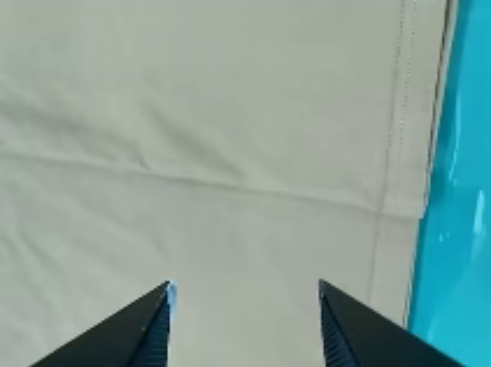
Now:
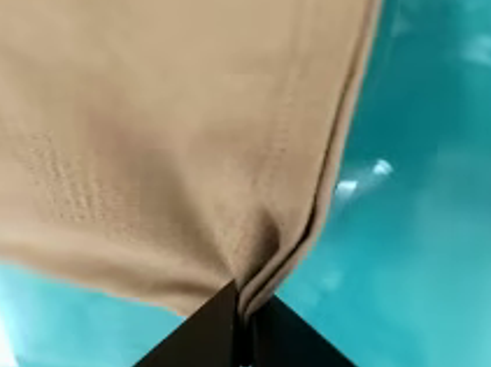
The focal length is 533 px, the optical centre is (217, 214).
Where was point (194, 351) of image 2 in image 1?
on the gripper
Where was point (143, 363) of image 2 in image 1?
on the gripper
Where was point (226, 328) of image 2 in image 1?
on the gripper
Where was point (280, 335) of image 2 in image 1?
on the gripper
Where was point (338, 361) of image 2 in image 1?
on the gripper
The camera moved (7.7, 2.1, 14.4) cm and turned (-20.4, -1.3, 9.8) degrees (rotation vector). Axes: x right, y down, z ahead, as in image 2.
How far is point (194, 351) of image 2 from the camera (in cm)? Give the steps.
Match in image 1: it moves with the camera, so can't triangulate
Depth ≈ 11.6 cm
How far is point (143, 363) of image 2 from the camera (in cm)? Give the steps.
Match in image 1: it moves with the camera, so can't triangulate
Depth ≈ 11.2 cm
